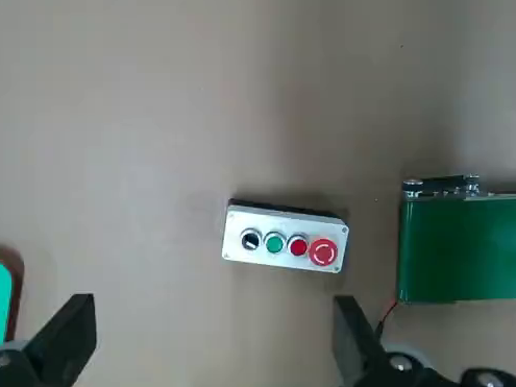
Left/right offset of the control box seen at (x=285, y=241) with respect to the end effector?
For the control box seen at (x=285, y=241): 2.6 in right.
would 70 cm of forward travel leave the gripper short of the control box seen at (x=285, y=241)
No.
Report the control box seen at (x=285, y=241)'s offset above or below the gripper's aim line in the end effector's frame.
In gripper coordinates, the vertical correction needed to align with the control box seen at (x=285, y=241) is 3.8 in down.
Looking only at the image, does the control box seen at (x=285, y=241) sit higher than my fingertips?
Yes.
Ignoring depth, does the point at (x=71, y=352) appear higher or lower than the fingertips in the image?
The point at (x=71, y=352) is lower in the image.
